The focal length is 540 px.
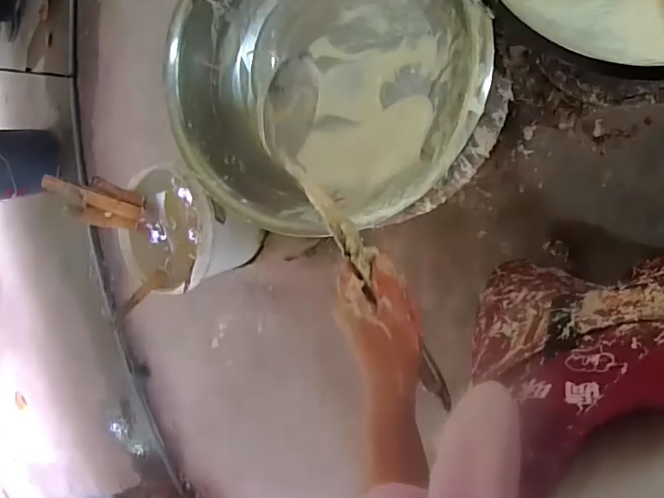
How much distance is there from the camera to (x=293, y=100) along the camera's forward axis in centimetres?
46.3

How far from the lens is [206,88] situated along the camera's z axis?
87.5 centimetres

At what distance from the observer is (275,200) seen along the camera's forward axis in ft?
2.747

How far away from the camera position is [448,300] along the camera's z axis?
1406 millimetres

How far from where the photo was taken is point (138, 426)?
2.097 m

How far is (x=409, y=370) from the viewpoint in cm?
42.8

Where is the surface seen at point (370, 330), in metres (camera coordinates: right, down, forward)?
(0.030, 0.064, 0.419)

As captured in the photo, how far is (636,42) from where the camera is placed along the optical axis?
1.539 feet

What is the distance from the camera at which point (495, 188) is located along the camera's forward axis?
1299 millimetres

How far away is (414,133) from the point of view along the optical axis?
0.850 m

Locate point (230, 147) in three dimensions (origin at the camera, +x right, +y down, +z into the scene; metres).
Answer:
(-0.179, -0.163, 0.878)

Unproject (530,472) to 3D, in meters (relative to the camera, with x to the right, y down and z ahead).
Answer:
(0.109, 0.134, 0.281)
